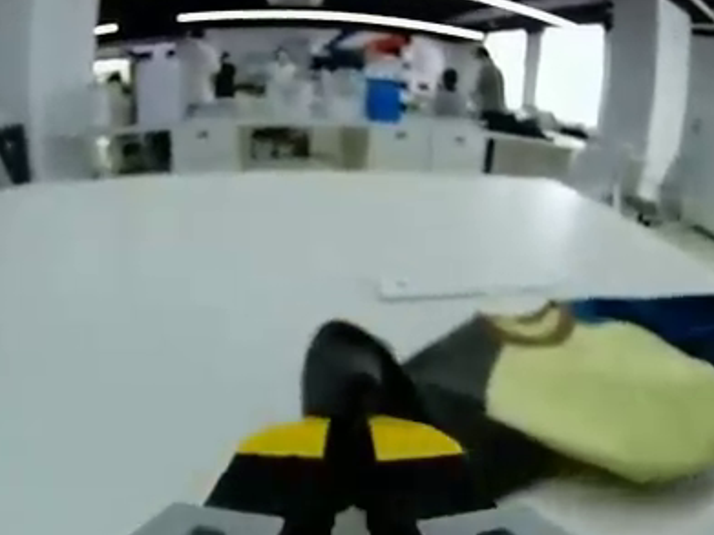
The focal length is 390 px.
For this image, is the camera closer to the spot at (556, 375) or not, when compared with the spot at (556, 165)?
yep
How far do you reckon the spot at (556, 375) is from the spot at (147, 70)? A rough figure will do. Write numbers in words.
eight feet
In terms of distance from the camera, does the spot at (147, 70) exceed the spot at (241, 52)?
nope
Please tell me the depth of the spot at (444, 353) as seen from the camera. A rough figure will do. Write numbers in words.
one foot
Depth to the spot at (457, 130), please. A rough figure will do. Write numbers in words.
seven feet
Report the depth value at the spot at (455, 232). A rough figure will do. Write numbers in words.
two feet
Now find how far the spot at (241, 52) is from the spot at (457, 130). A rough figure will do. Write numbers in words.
sixteen feet
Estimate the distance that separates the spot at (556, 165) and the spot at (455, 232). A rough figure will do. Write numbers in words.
eight feet
